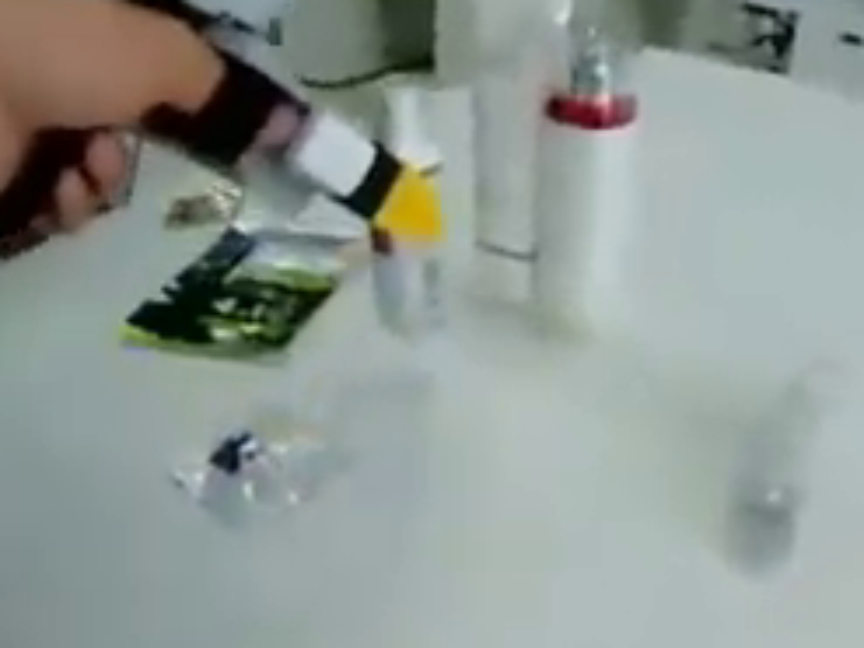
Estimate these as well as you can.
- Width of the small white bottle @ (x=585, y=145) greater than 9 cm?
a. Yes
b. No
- b
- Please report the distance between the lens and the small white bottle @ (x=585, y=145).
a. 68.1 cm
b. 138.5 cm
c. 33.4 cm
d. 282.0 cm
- c
